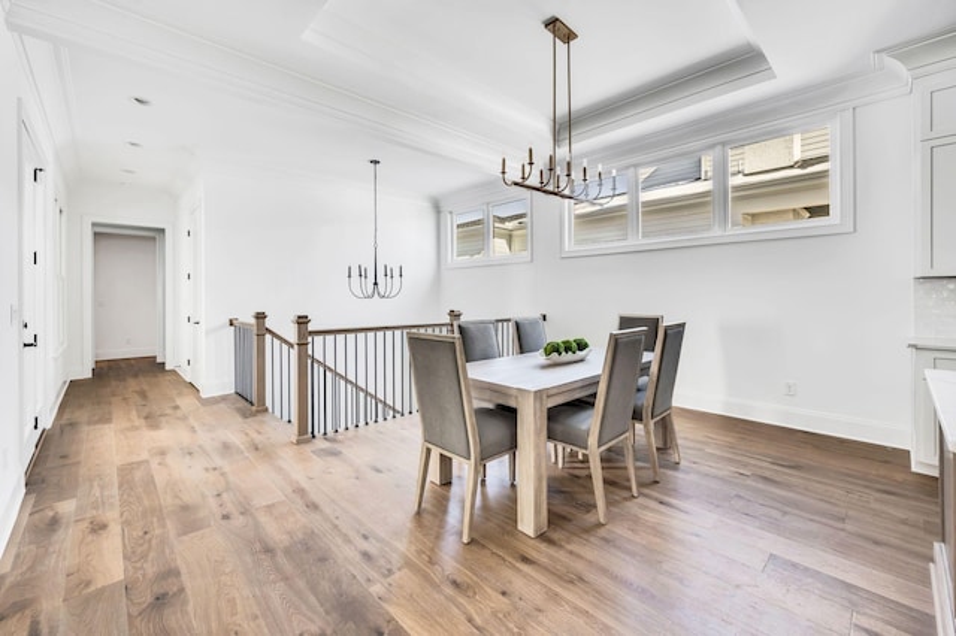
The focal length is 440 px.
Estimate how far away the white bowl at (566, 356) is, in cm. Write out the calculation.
Edges: (543, 361), (589, 354)
Real size ≈ 30.7 cm
Apparent size = sqrt((589 - 543)^2 + (361 - 354)^2) = 47 px
Distance = focal length * real size / apparent size = 440 * 30.7 / 47 = 287.4 cm
